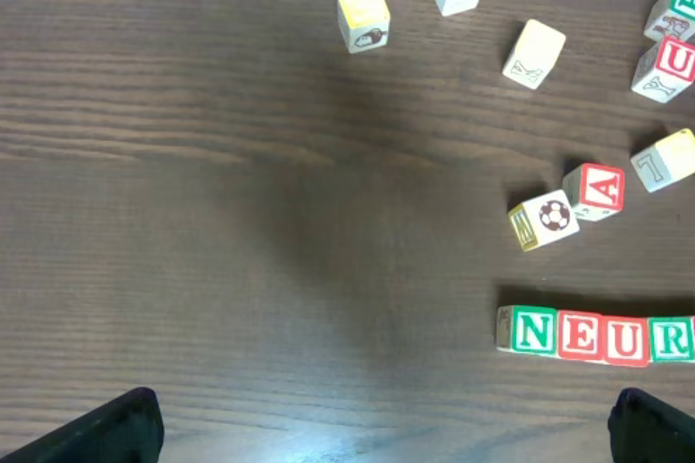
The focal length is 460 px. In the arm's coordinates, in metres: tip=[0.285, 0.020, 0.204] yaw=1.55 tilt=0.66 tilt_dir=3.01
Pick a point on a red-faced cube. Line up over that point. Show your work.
Red-faced cube: at (595, 182)
Spot straight below the gripper: (353, 367)
Offset right in the image ~ 0.158 m
Offset up in the image ~ 0.122 m
Image right, in the arm's axes = (cos(yaw), sin(yaw)) = (cos(1.55), sin(1.55)) = (0.021, 1.000)
Image up, in the arm's axes = (-sin(yaw), cos(yaw)) = (-1.000, 0.021)
Move = offset right * image right + offset up * image up = 0.158 * (0.021, 1.000) + 0.122 * (-1.000, 0.021) = (-0.119, 0.161) m
Goal = tip + move = (0.285, 0.020) + (-0.119, 0.161) = (0.166, 0.181) m
Distance to move = sqrt((-0.119)**2 + 0.161**2) = 0.200 m
Lined up before moving (within 0.02 m)? 0.200 >= 0.02, so no
